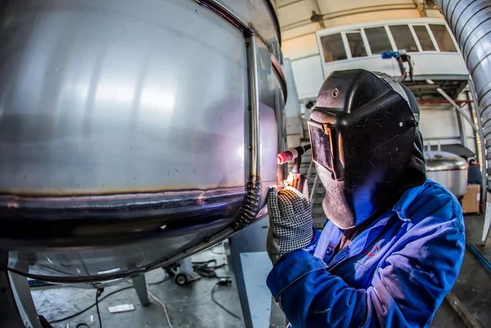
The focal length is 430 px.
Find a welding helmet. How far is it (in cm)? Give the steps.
Position in the image: (364, 143)
Endpoints: (362, 222), (367, 71)
Span in pixels = sqrt((367 - 362)^2 + (222 - 71)^2) = 151 px
Actual span: about 30.4 cm
Depth = focal length * actual span / span in pixels = 430 * 30.4 / 151 = 86.6 cm
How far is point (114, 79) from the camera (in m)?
0.739
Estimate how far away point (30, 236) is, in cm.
74.1
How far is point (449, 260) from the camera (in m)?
0.759
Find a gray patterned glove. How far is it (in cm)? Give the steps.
Position in the image: (287, 222)
Endpoints: (273, 265), (290, 187)
Span in pixels = sqrt((290 - 273)^2 + (265 - 187)^2) = 80 px
Actual span: about 17.5 cm
Depth = focal length * actual span / span in pixels = 430 * 17.5 / 80 = 94.1 cm
